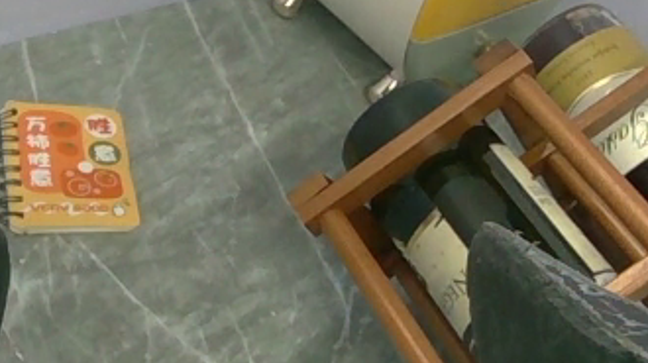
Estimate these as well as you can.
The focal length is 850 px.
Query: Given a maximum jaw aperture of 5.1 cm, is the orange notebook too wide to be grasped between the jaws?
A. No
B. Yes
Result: B
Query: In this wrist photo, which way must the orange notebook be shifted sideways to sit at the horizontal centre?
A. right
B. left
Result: A
